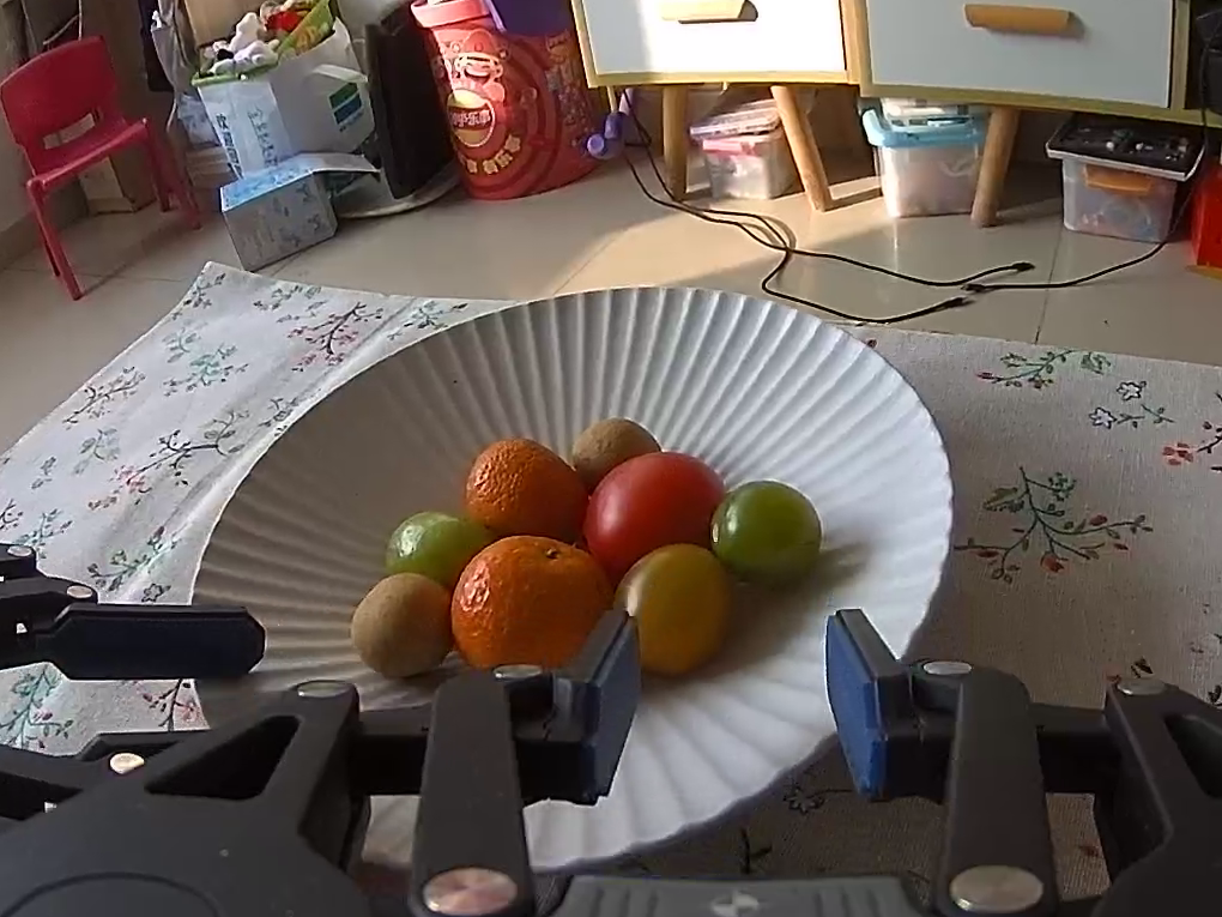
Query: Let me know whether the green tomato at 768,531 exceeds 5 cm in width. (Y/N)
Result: N
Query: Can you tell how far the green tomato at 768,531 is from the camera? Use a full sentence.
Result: In camera coordinates, the green tomato at 768,531 has a depth of 20.8 cm.
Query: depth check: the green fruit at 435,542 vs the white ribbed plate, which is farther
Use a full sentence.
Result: For the green fruit at 435,542 versus the white ribbed plate, the deeper object is the white ribbed plate.
